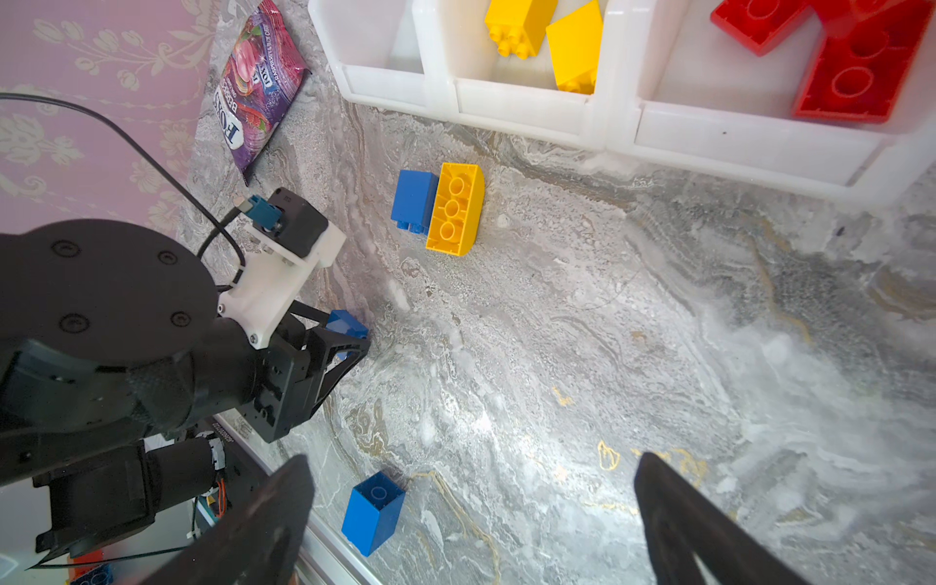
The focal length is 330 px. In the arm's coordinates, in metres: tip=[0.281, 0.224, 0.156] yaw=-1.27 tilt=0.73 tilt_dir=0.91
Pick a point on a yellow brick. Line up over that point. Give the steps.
Yellow brick: pixel (518, 19)
Spot straight below the gripper: (569, 391)
Gap right in the picture ≈ -0.018 m
Gap up in the picture ≈ 0.230 m
Picture right, in the arm's axes = (cos(yaw), sin(yaw)) = (cos(-1.27), sin(-1.27)) = (0.296, -0.955)
Picture up, in the arm's axes = (-sin(yaw), cos(yaw)) = (0.955, 0.296)
Move = gap right · picture right + gap up · picture up = -0.018 · (0.296, -0.955) + 0.230 · (0.955, 0.296) = (0.214, 0.085) m
Goal = tip + move = (0.281, 0.224) + (0.214, 0.085) = (0.495, 0.309) m
Length of the move = √(0.214² + 0.085²) = 0.230 m
Already lined up (within 0.02 m)? 0.230 ≥ 0.02, so no
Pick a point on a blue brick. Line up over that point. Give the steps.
Blue brick: pixel (375, 504)
Spot straight below the gripper: (569, 391)
Gap right in the picture ≈ -0.151 m
Gap up in the picture ≈ -0.093 m
Picture right, in the arm's axes = (cos(yaw), sin(yaw)) = (cos(-1.27), sin(-1.27)) = (0.296, -0.955)
Picture up, in the arm's axes = (-sin(yaw), cos(yaw)) = (0.955, 0.296)
Move = gap right · picture right + gap up · picture up = -0.151 · (0.296, -0.955) + (-0.093) · (0.955, 0.296) = (-0.134, 0.117) m
Goal = tip + move = (0.281, 0.224) + (-0.134, 0.117) = (0.147, 0.341) m
Length of the move = √((-0.134)² + 0.117²) = 0.178 m
Already lined up (within 0.02 m)? 0.178 ≥ 0.02, so no
